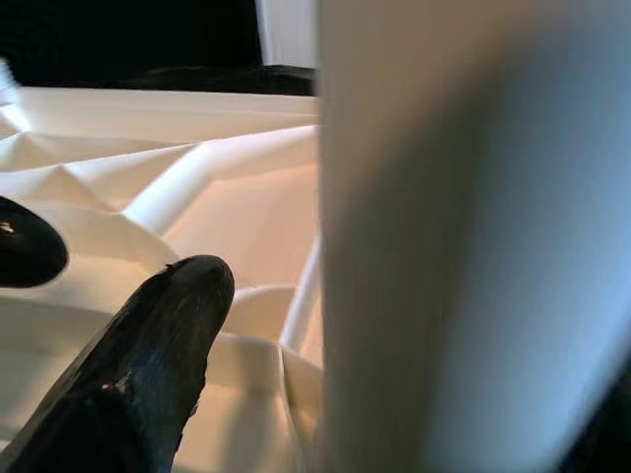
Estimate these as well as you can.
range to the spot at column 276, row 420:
12.4 cm
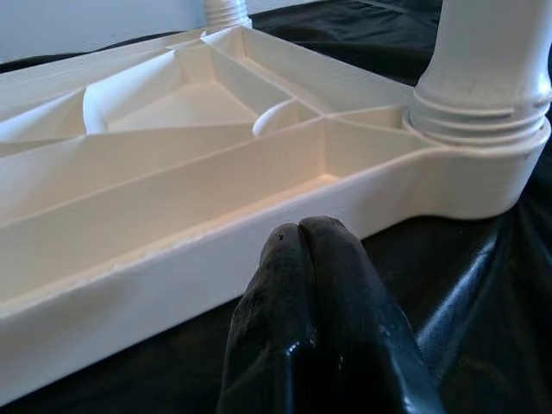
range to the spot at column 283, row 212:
11.4 cm
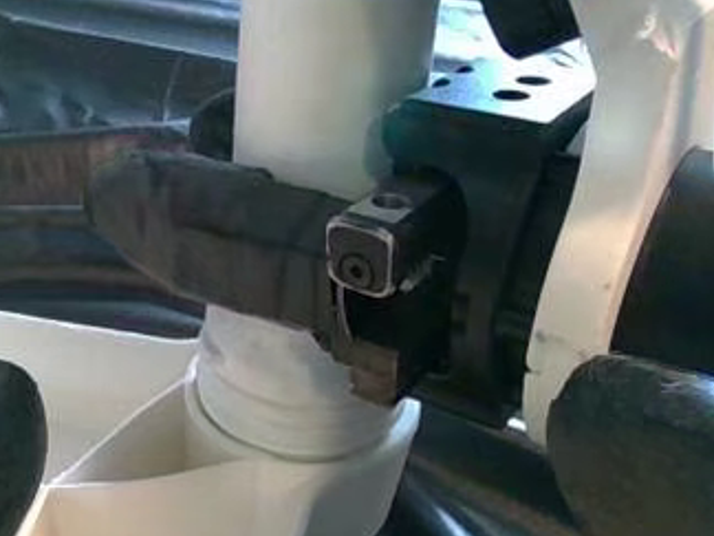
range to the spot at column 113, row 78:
37.8 cm
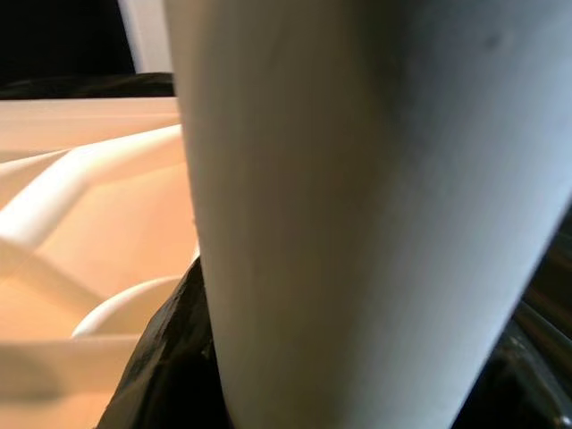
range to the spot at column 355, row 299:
5.0 cm
